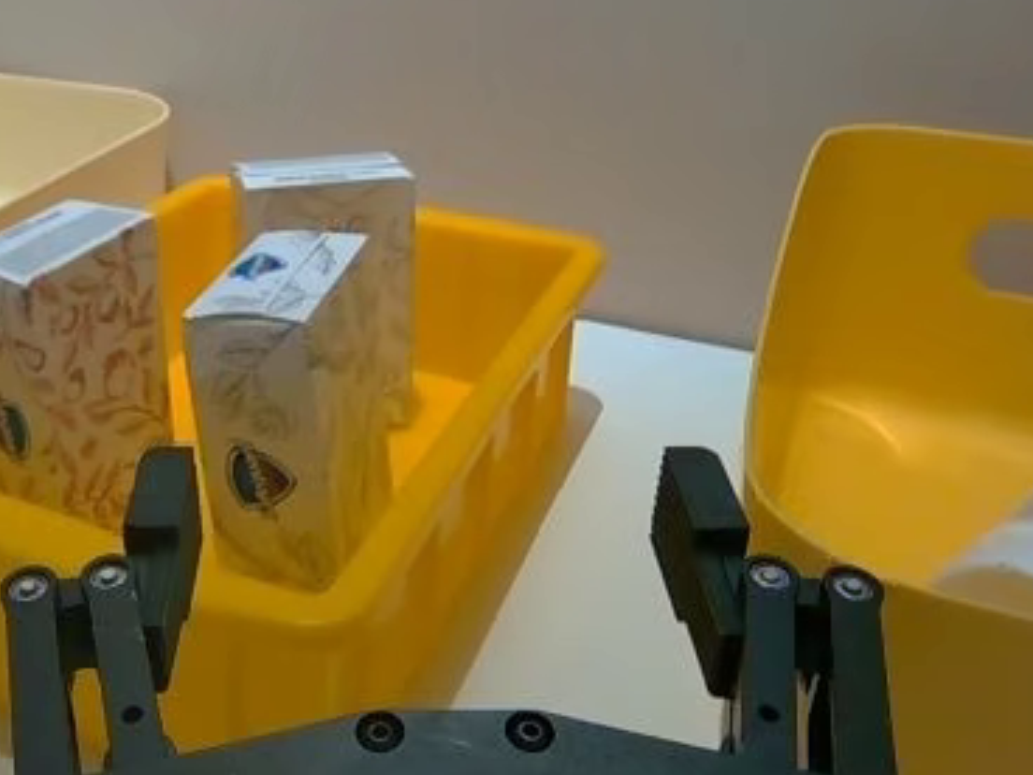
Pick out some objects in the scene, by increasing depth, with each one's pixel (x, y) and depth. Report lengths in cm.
small patterned carton: [287, 386], 28.5 cm
small patterned carton: [371, 197], 38.6 cm

